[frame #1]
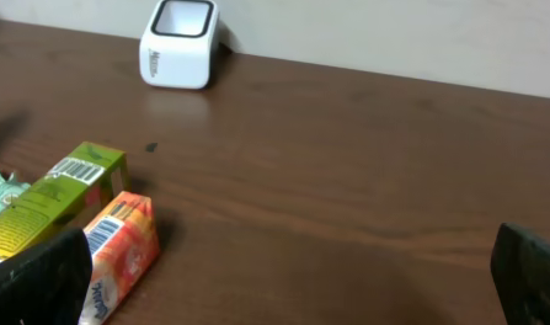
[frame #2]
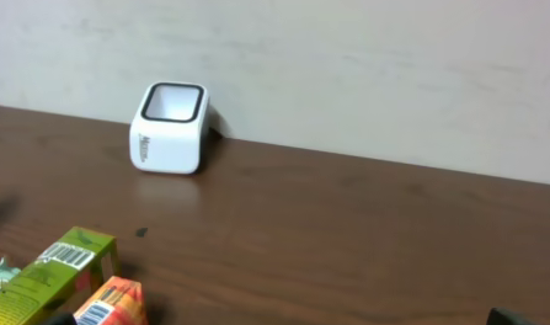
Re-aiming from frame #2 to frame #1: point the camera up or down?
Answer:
down
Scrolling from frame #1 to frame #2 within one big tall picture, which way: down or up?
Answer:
up
